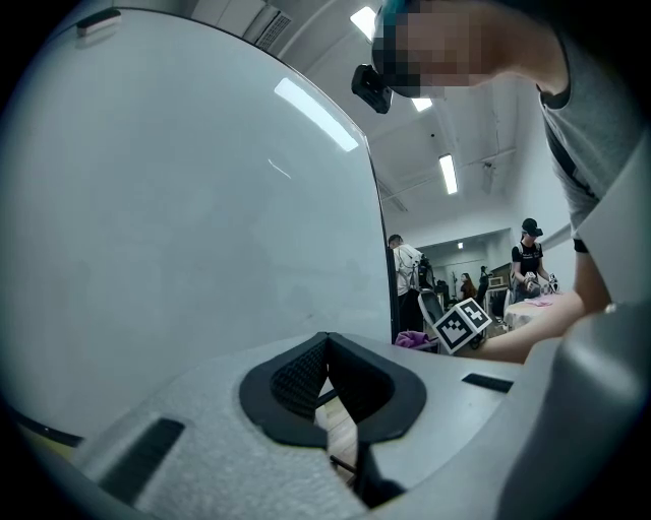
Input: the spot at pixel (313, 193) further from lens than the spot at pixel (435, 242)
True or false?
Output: False.
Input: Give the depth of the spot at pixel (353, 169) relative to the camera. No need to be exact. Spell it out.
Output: Forty-two centimetres.
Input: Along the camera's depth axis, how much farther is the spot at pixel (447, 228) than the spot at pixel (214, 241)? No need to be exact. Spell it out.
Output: Three hundred twenty-six centimetres.
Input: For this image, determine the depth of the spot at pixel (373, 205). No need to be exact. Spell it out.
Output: Forty-six centimetres.
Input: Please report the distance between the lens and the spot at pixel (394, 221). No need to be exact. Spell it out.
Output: Four hundred fifty centimetres.
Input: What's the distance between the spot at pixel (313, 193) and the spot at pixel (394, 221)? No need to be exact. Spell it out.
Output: Four hundred eighty-eight centimetres.
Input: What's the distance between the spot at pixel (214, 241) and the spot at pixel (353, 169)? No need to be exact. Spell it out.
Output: Forty-two centimetres.
